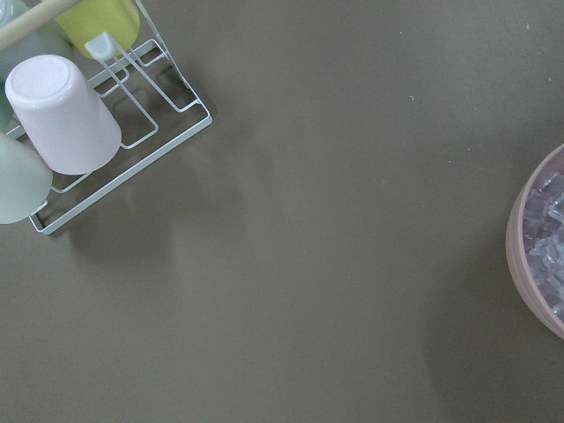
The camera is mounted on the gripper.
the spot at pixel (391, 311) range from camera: 408 mm.
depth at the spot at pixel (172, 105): 454 mm.
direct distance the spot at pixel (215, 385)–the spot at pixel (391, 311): 188 mm.
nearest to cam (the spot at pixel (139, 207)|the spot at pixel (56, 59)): The spot at pixel (56, 59).
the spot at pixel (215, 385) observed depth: 402 mm.
